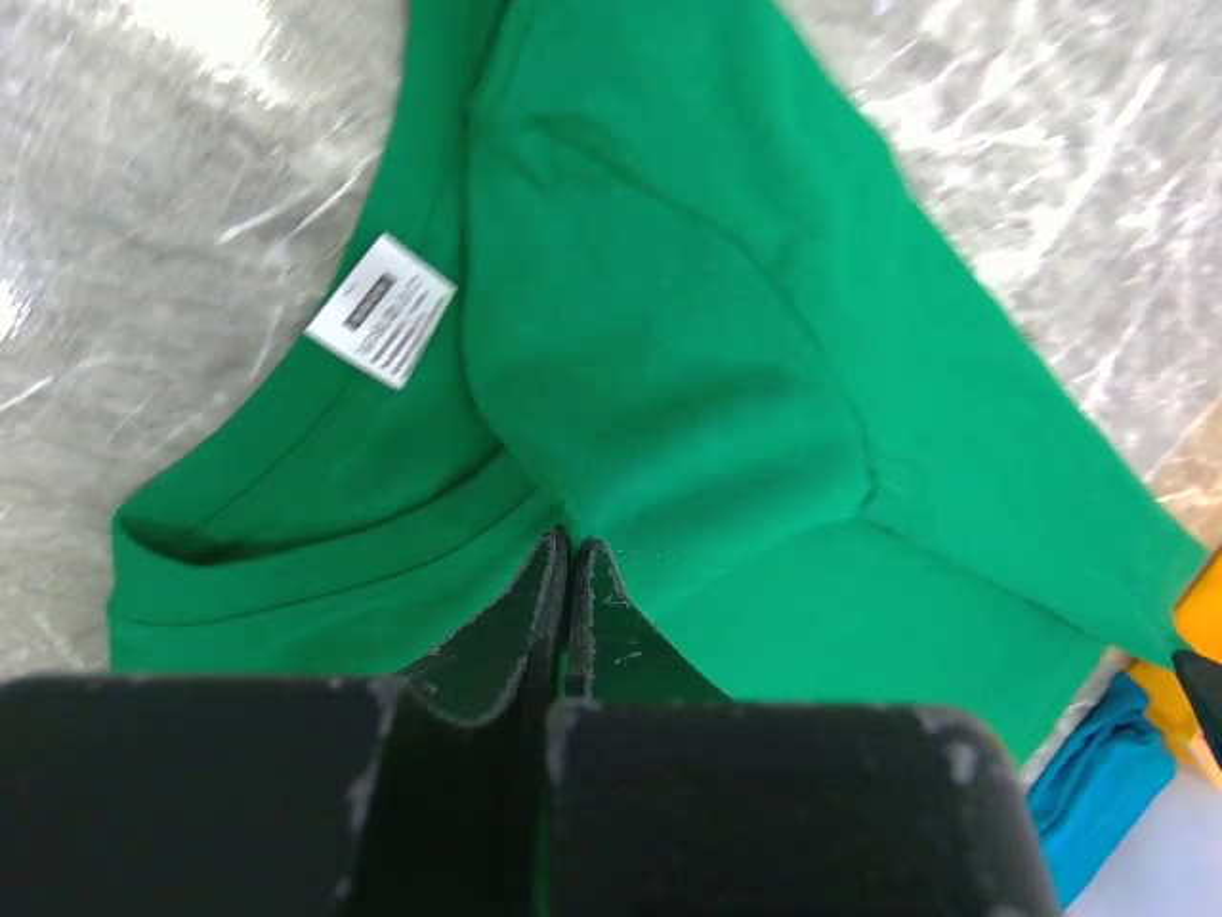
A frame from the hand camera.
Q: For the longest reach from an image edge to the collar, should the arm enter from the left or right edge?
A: right
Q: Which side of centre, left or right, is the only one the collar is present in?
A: left
